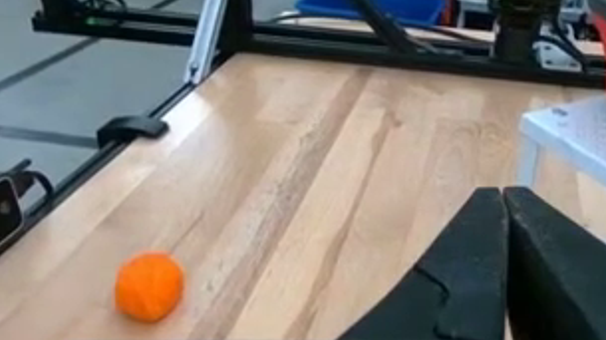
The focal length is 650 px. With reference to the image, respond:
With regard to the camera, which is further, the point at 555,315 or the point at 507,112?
the point at 507,112

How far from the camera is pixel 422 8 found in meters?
2.495

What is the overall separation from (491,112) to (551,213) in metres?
0.627

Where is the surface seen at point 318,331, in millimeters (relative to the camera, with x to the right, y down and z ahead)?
(13, 101, 424)

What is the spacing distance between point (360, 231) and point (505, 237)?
1.417 feet

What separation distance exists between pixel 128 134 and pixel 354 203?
0.243 m

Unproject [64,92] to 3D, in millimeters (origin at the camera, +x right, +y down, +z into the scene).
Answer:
(-920, -317, 2758)

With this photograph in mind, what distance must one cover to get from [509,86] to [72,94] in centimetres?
230.4

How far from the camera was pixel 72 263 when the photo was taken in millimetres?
495

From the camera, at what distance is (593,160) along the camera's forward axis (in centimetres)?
32.8

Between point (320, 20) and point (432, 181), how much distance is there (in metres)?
0.434

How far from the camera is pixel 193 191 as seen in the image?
57.0cm

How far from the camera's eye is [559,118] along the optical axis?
1.204 feet

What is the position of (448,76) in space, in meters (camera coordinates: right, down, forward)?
(0.181, -0.116, 0.778)

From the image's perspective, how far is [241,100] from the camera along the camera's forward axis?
2.380 ft

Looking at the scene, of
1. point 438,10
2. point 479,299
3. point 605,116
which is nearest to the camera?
point 479,299

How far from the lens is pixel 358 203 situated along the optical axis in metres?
0.544

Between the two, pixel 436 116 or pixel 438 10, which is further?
pixel 438 10

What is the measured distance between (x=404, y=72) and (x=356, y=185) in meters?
0.268

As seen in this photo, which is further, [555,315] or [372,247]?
[372,247]

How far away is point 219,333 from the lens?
42.8 cm

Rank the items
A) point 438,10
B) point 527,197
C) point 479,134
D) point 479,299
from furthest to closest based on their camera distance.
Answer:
point 438,10 > point 479,134 > point 527,197 > point 479,299

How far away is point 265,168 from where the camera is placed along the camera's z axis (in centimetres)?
60.2
